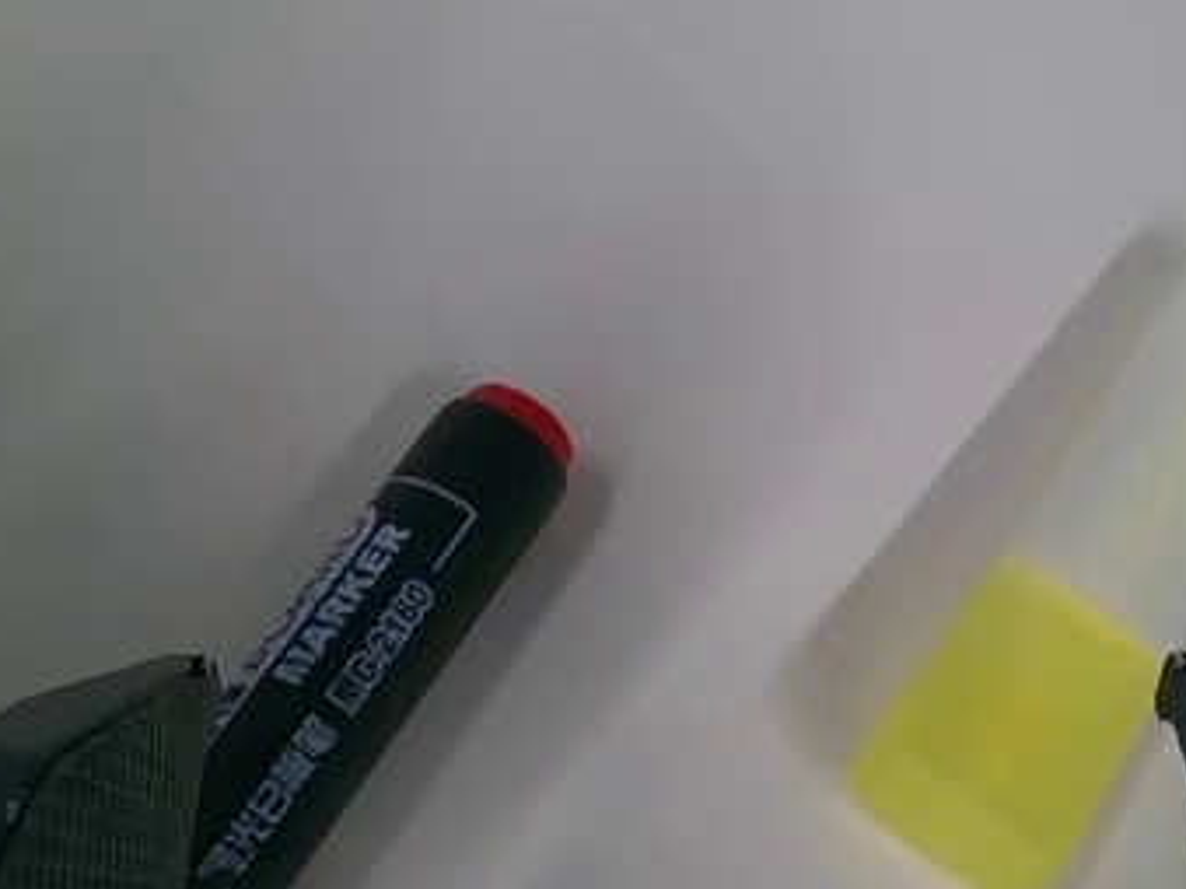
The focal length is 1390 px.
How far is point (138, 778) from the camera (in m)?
0.086
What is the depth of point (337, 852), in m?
0.155
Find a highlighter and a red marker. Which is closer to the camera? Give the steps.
Highlighter: at (1065, 638), depth ≈ 18.0 cm
Red marker: at (334, 673), depth ≈ 14.4 cm
Compare the depths: 14.4 < 18.0
Answer: red marker
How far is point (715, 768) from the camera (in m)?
0.167
